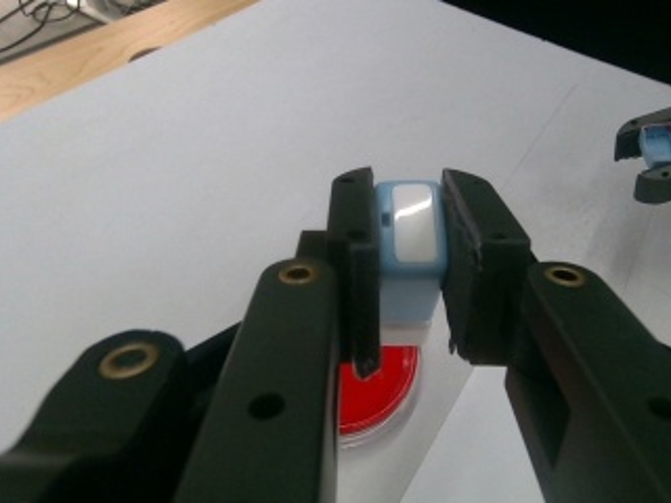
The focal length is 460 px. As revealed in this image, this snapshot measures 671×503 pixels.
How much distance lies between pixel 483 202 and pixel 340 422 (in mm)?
128

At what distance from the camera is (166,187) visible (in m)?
0.28

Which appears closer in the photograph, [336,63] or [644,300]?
[644,300]

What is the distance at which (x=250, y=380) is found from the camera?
0.189ft

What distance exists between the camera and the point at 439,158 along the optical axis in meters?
0.31

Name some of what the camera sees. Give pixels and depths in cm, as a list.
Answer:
- blue block (407, 235): 10.1 cm

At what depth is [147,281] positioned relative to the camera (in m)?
0.24

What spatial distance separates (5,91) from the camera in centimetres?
36.3

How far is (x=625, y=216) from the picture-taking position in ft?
0.94

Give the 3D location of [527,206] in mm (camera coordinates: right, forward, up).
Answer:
(126, 288, 30)

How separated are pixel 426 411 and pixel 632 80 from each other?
0.37m

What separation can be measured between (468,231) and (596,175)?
280mm

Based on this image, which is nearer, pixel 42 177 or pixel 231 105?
pixel 42 177

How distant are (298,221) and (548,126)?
0.704 ft

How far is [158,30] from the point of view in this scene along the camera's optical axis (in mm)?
426

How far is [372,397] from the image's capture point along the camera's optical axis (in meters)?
0.20

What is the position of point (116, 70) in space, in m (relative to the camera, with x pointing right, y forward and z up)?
(-0.163, 0.354, 0.136)

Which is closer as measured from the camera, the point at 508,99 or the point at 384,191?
the point at 384,191
